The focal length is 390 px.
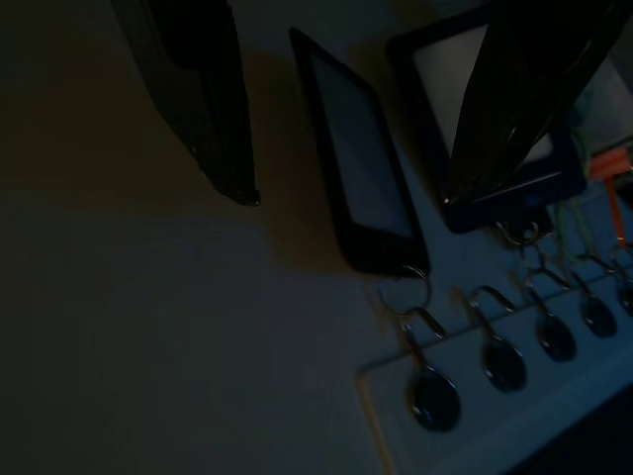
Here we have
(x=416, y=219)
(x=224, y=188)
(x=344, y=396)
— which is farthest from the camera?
(x=416, y=219)

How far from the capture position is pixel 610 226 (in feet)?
0.783

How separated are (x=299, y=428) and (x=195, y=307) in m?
0.049

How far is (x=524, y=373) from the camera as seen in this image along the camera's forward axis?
6.70 inches

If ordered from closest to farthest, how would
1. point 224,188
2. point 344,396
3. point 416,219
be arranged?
point 224,188 < point 344,396 < point 416,219

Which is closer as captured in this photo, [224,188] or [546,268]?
[224,188]

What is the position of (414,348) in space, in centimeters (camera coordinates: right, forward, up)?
(3.7, 15.0, -3.9)

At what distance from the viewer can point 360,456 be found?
0.126 metres

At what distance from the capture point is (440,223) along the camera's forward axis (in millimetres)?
182

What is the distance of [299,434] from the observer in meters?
0.119

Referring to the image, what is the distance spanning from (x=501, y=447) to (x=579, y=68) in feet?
0.465

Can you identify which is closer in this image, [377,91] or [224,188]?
[224,188]

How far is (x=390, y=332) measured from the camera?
5.80 inches

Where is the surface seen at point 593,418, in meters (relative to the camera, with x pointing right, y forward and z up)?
(0.127, 0.179, -0.079)

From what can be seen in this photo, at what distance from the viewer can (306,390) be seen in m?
0.125

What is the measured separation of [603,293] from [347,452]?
7.12 inches

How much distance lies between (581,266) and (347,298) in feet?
0.502

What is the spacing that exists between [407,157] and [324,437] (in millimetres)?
129

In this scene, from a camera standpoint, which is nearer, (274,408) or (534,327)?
(274,408)

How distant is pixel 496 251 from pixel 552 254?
42 millimetres

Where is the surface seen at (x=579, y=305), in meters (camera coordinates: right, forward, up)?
(0.137, 0.203, -0.031)

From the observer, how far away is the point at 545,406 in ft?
0.555

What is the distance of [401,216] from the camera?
0.539 ft
